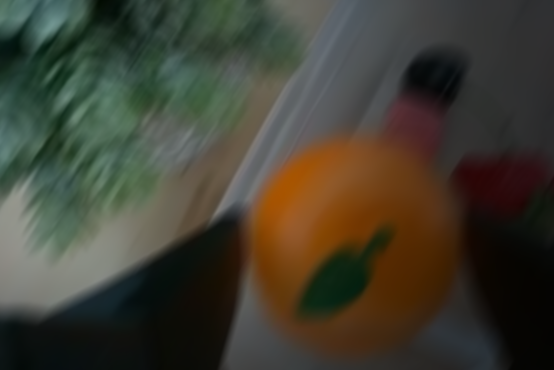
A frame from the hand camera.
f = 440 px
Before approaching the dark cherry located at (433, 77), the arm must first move 39mm to the right and 24mm up.
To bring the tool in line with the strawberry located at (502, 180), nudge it right.
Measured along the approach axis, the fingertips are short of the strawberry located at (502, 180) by 45mm.
